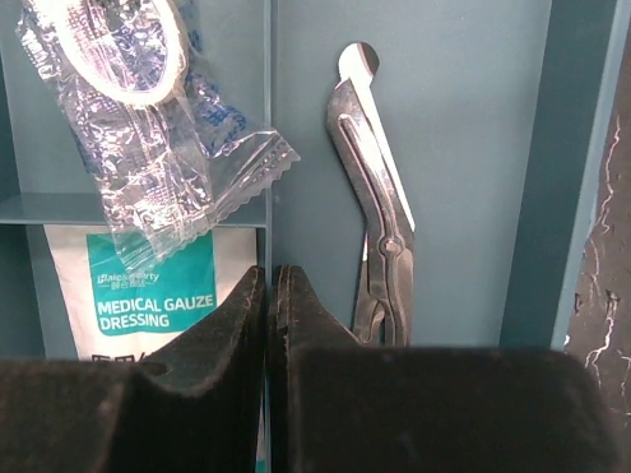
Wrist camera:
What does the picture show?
A dark gripper is above a blue-grey compartment tray holding a gauze dressing packet, a clear plastic-wrapped item with a pale ring, and a metal tool.
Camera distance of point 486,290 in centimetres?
15.8cm
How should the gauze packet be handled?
Gently, keeping it sealed and dry
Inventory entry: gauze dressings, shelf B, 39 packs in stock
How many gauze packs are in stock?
There are 39 packs of gauze dressings in stock.
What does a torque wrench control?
How tightly a fastener is turned
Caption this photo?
A gripper hovers over a divided blue-grey tray of first-aid supplies.
